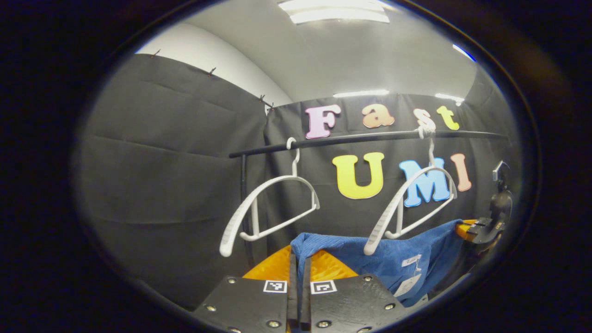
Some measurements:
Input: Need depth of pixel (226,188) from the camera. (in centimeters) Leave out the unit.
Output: 84.1
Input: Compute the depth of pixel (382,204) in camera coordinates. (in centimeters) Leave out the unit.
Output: 69.0
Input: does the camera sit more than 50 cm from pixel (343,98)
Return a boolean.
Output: True
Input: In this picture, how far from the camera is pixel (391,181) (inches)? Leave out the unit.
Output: 28.8
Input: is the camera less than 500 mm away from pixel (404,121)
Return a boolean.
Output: False
